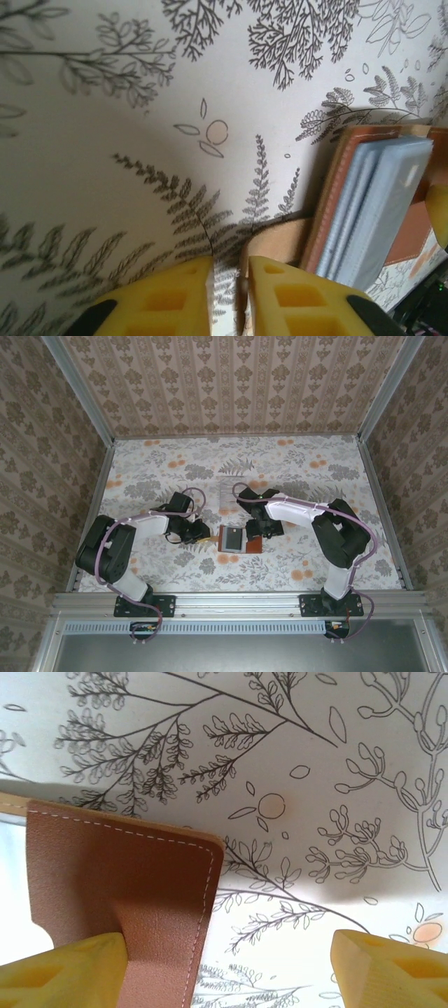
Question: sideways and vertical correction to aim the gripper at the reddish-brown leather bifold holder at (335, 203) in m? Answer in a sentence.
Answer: To face the reddish-brown leather bifold holder at (335, 203) head-on, the hand should translate 0.042 meters to the right and 0.011 meters up.

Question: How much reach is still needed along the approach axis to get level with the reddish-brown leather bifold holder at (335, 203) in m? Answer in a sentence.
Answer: The remaining forward travel before the fingers are even with the reddish-brown leather bifold holder at (335, 203) is 0.024 meters.

